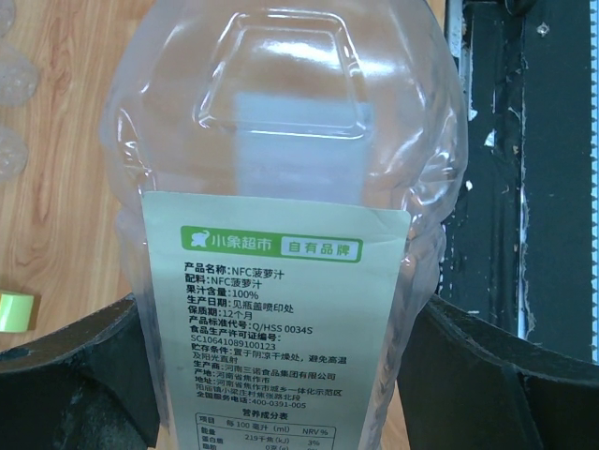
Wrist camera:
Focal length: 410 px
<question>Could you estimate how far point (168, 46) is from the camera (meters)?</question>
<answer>0.074 m</answer>
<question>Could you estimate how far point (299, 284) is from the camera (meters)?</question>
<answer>0.082 m</answer>
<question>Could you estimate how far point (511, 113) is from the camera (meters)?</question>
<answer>0.347 m</answer>
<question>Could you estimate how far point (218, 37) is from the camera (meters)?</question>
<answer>0.073 m</answer>
